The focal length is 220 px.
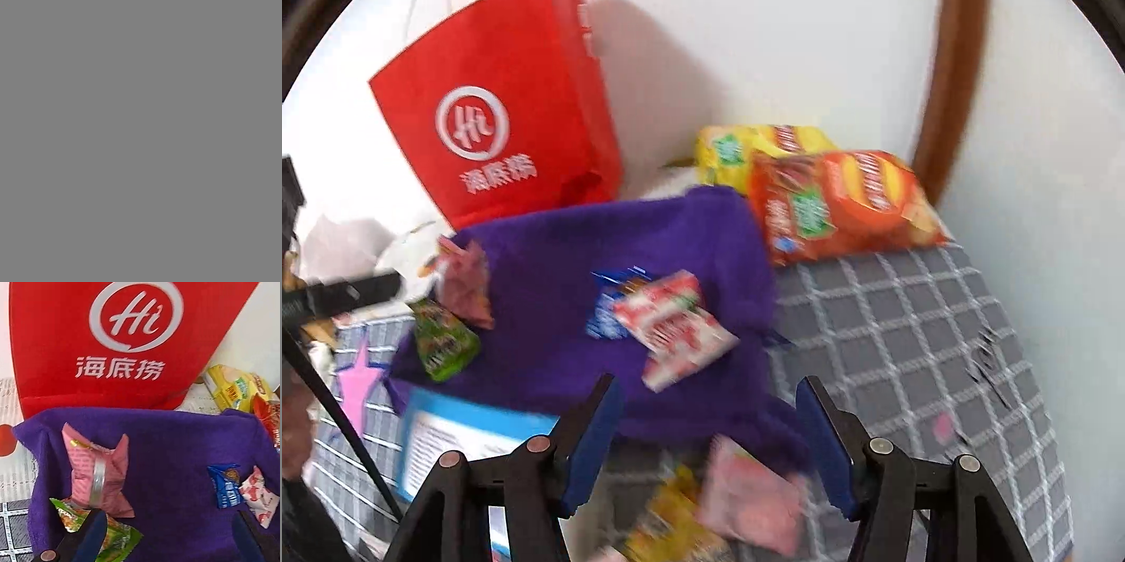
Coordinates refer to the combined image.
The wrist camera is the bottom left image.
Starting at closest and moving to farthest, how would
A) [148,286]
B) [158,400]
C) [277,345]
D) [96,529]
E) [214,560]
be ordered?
1. [96,529]
2. [148,286]
3. [214,560]
4. [158,400]
5. [277,345]

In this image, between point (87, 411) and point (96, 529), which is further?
point (87, 411)

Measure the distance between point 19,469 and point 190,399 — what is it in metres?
0.30

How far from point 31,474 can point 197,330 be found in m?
0.23

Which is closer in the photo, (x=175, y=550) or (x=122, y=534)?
(x=122, y=534)

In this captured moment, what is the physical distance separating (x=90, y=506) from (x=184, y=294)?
7.97 inches

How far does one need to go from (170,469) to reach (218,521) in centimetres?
9.0

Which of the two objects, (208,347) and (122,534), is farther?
(208,347)

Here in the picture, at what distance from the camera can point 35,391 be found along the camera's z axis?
21.8 centimetres

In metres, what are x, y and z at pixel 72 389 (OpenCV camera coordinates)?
(-0.076, -0.038, 0.233)

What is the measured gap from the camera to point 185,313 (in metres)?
0.19

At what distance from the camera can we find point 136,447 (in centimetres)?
26.9

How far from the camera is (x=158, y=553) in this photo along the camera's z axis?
0.629 feet

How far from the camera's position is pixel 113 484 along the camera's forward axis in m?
0.18

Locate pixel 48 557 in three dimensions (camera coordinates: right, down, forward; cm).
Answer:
(-3.8, 5.0, 6.6)

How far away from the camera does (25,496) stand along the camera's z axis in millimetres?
198

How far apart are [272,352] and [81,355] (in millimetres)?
480

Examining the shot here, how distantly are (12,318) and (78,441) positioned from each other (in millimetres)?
124

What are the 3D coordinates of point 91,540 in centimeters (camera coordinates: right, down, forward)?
(-2.3, 5.2, 8.5)

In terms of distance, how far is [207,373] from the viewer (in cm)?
41.0

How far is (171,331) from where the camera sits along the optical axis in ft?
0.66

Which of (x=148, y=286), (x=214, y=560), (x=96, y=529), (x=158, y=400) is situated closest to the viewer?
(x=96, y=529)

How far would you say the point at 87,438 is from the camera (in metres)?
0.25
